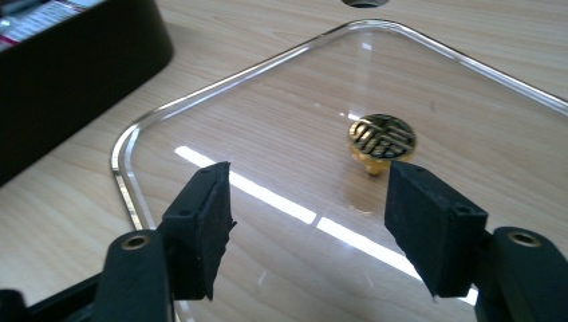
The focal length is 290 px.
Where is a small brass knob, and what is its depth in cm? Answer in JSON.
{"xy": [381, 134], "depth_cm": 14.5}
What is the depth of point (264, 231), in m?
0.148
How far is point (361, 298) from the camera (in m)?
0.126
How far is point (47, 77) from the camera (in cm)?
17.7
